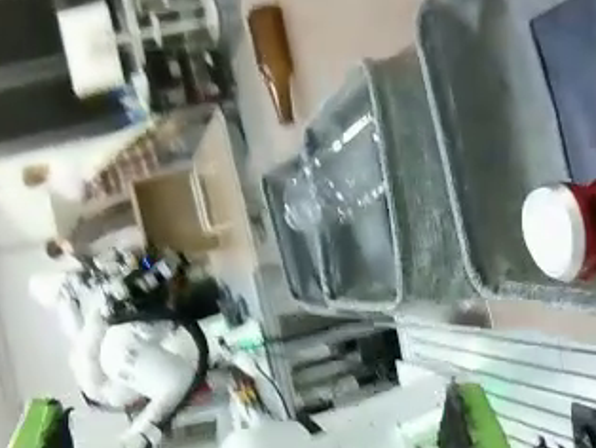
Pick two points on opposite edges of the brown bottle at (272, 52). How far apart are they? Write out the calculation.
True size ~ 19.1 cm
Endpoints: (262, 7), (288, 124)
Apparent size = sqrt((288 - 262)**2 + (124 - 7)**2) = 120 px
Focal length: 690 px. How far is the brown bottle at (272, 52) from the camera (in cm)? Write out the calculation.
Distance = focal length * true size / apparent size = 690 * 19.1 / 120 = 109.8 cm
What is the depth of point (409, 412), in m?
1.08
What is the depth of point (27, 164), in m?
5.94
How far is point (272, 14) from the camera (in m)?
1.05
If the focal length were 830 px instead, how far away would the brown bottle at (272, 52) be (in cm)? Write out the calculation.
Distance = focal length * true size / apparent size = 830 * 19.1 / 120 = 132.1 cm
